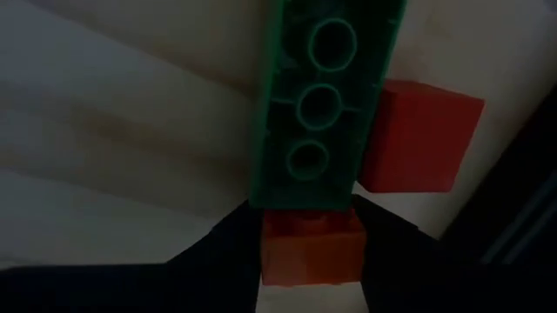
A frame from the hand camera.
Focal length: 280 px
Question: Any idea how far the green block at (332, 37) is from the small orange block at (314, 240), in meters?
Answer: 0.055m.

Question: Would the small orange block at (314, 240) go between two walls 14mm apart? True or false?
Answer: False.

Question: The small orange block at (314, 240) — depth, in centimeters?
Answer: 8.1cm.

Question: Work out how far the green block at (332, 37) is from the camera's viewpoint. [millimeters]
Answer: 72mm.

